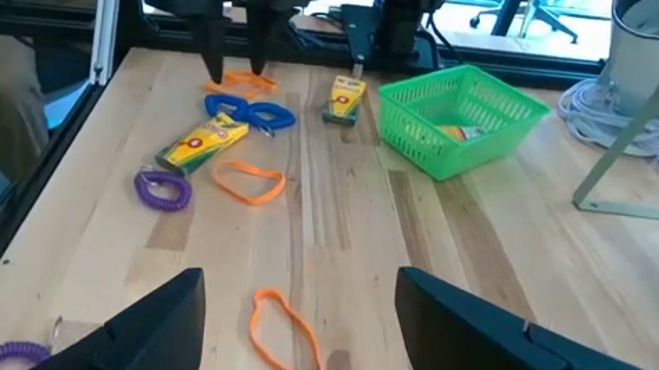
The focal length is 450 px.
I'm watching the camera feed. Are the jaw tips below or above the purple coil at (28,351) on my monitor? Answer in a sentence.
In the photo, the jaw tips are above the purple coil at (28,351).
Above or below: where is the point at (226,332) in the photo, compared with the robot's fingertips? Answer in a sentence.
In the photo, the point at (226,332) is below the robot's fingertips.
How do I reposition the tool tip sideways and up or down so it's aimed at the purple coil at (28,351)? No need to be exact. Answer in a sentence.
To line the gripper up with the purple coil at (28,351), it should move 16 cm left and 13 cm down.
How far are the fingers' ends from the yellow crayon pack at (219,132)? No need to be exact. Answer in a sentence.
The Euclidean distance from the gripper fingertips to the yellow crayon pack at (219,132) is 36 cm.
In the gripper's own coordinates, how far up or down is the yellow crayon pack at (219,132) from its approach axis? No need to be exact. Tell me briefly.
Go 3 cm down.
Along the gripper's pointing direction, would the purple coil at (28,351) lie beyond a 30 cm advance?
No
